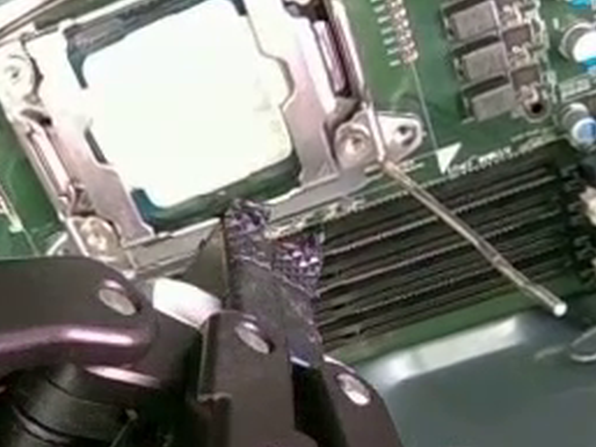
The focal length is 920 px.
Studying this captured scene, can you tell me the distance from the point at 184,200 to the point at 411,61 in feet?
0.21

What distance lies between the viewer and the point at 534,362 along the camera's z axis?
0.26 m

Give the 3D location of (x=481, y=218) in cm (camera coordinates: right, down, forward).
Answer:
(4.7, -0.1, 24.9)

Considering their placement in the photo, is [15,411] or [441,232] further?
[441,232]

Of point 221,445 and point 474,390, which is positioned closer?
point 221,445

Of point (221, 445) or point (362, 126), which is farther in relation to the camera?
point (362, 126)

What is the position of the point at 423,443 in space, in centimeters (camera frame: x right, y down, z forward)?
(3.2, 5.7, 24.0)

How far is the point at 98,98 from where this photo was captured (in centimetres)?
21.8

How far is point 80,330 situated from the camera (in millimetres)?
100

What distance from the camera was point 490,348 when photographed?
265mm

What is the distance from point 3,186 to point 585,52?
14.4 cm

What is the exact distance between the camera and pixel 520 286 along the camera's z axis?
0.841ft

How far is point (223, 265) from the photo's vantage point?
142 millimetres

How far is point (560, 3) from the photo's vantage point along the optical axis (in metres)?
0.23

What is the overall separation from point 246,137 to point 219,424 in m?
0.14

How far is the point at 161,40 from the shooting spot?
0.21 meters

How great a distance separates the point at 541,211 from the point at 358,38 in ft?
0.22

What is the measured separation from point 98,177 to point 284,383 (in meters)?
0.13

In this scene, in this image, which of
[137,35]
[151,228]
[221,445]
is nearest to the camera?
[221,445]

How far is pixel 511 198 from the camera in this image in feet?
0.81

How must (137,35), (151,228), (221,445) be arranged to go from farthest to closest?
(151,228) > (137,35) > (221,445)

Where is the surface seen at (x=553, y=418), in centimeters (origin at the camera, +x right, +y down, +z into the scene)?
(6.3, 4.9, 23.5)

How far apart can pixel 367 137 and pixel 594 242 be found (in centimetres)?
6.4
